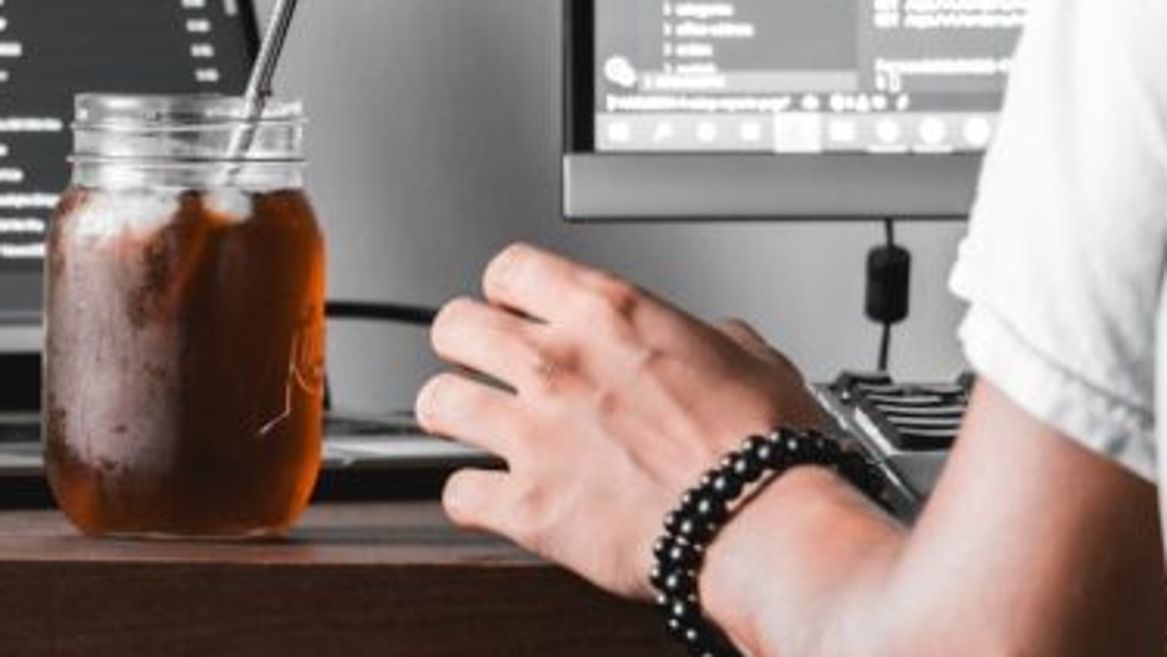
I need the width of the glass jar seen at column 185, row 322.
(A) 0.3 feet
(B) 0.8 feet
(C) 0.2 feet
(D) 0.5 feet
(A) 0.3 feet
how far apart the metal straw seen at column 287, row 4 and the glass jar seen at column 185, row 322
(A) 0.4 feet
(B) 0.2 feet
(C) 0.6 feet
(A) 0.4 feet
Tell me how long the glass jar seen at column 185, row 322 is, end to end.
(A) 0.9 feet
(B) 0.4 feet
(B) 0.4 feet
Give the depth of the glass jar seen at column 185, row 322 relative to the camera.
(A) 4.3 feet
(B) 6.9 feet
(A) 4.3 feet
